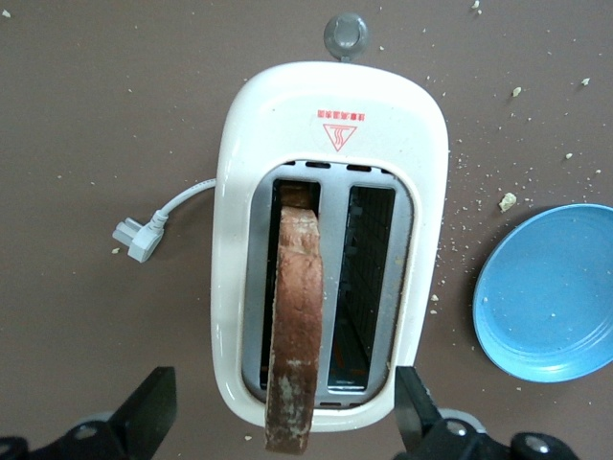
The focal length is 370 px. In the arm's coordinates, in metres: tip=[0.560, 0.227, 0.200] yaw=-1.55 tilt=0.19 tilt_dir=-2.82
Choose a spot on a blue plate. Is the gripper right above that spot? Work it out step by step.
Blue plate: at (543, 292)
Where the gripper would land: (286, 374)
Gap right in the picture ≈ 0.274 m
Gap up in the picture ≈ -0.068 m, after correcting for the viewing angle (in raw pixels, the point is above the landing spot)
Picture right, in the arm's axes = (cos(yaw), sin(yaw)) = (cos(-1.55), sin(-1.55)) = (0.021, -1.000)
Picture up, in the arm's axes = (-sin(yaw), cos(yaw)) = (1.000, 0.021)
Move = gap right × picture right + gap up × picture up = 0.274 × (0.021, -1.000) + (-0.068) × (1.000, 0.021) = (-0.062, -0.275) m
New position = tip + move = (0.560, 0.227) + (-0.062, -0.275) = (0.498, -0.048) m
Length of the move = √((-0.062)² + (-0.275)²) = 0.282 m
Lined up (within 0.02 m)? 0.282 ≥ 0.02, so no
